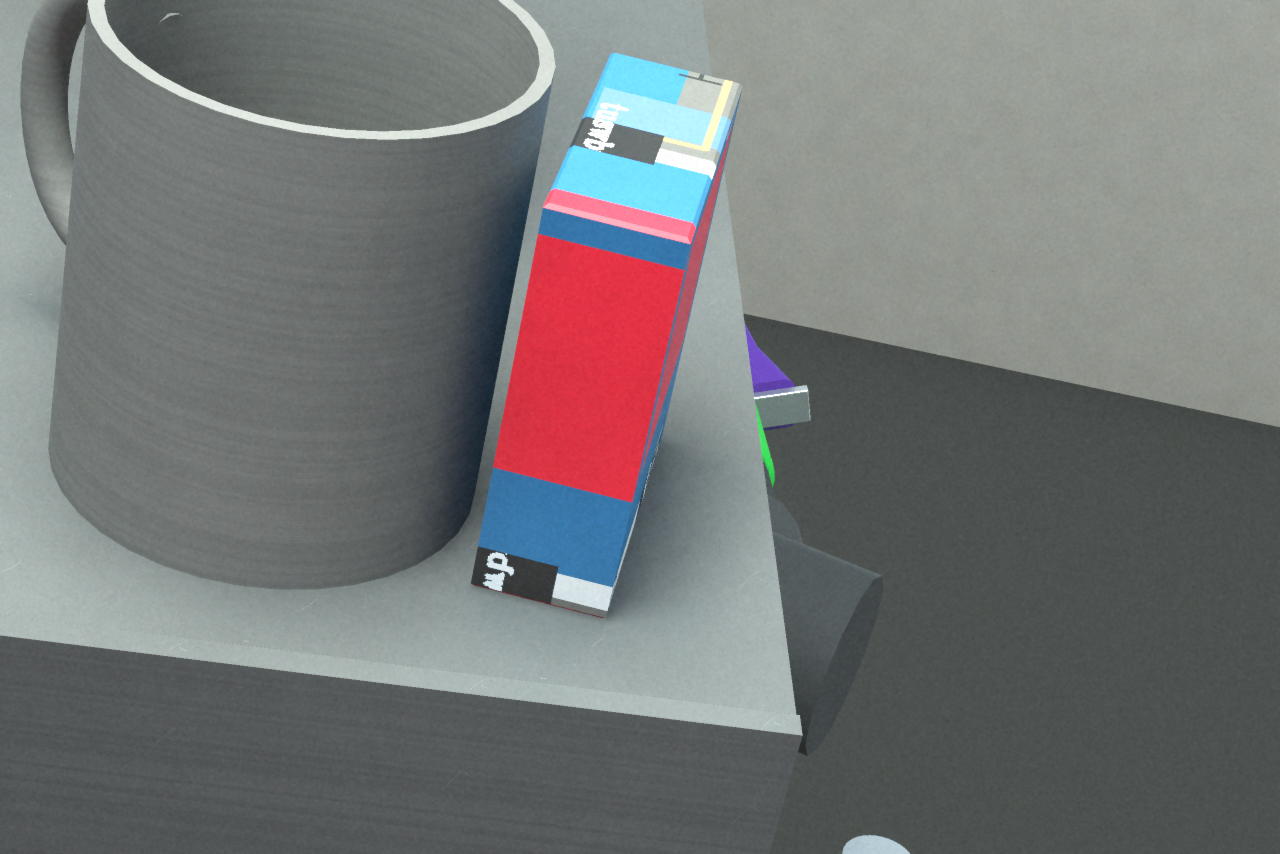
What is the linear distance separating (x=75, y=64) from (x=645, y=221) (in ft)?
0.827

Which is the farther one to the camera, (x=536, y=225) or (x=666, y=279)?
(x=536, y=225)

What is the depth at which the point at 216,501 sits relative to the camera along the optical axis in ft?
1.731

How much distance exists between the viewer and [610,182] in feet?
1.696

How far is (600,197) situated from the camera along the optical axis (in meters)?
0.511

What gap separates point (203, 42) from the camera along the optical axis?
559 mm

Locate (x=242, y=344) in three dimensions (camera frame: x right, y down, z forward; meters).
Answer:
(-0.073, -0.015, 0.509)

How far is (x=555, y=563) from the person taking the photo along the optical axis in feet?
1.788

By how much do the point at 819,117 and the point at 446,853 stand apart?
3.281 metres

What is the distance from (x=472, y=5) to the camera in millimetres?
552

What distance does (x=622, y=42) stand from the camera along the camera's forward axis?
779mm

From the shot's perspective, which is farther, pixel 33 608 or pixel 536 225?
pixel 536 225

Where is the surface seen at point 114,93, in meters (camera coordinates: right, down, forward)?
(-0.094, -0.060, 0.500)

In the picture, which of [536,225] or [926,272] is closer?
[536,225]

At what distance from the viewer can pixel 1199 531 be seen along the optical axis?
3.684 metres

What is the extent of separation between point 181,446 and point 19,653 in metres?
0.048

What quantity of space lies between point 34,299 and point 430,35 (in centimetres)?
11.4
